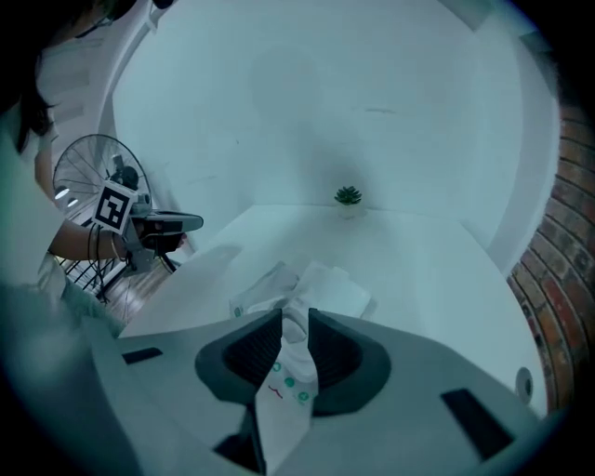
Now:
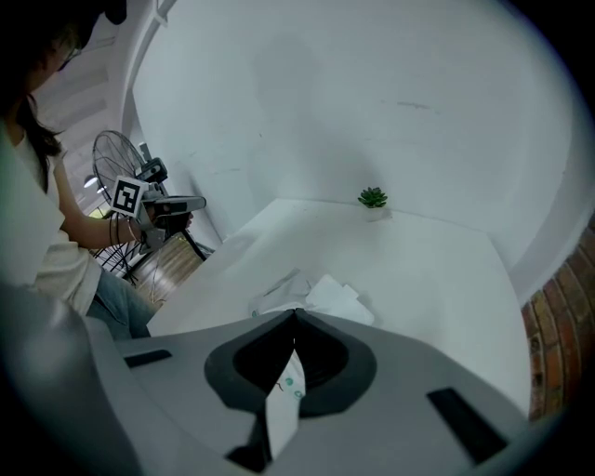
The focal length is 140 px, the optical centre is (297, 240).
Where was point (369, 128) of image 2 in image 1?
[341, 133]
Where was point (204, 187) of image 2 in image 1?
[180, 198]
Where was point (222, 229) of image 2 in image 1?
[197, 242]
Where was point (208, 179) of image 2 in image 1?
[183, 189]
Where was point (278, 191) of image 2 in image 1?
[255, 198]
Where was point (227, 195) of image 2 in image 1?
[202, 205]
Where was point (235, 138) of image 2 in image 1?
[212, 145]
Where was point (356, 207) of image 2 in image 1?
[332, 208]
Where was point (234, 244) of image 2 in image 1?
[211, 248]
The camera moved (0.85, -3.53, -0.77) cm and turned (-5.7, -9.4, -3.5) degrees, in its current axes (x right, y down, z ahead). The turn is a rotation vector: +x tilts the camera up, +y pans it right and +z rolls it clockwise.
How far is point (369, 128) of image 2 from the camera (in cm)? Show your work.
In image 1: (341, 133)
Lens distortion: too large to triangulate
Depth by eye: about 28.1 cm
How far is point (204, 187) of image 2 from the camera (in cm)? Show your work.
In image 1: (180, 198)
Lens distortion: too large to triangulate
Depth by eye: about 77.8 cm
